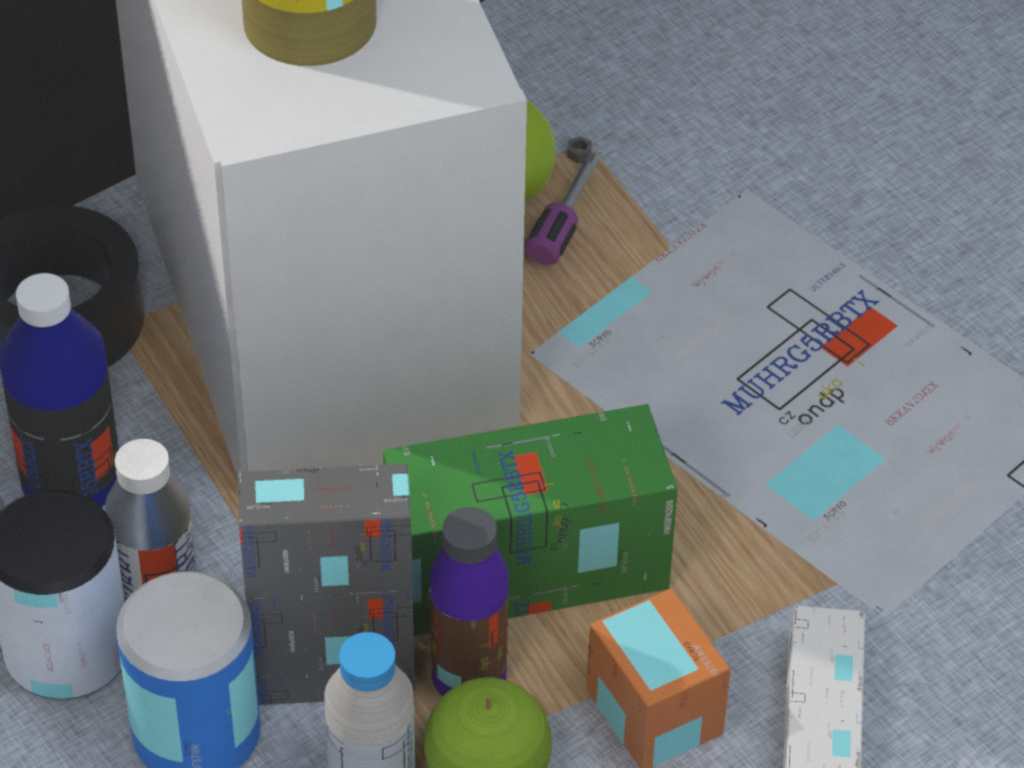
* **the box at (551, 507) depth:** 1.72 m
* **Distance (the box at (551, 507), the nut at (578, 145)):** 0.40 m
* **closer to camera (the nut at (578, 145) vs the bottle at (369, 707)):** The bottle
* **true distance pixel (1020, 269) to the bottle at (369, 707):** 0.60 m
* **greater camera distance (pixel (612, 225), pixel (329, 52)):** Pixel (612, 225)
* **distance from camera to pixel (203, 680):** 1.64 m
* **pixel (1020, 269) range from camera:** 1.98 m
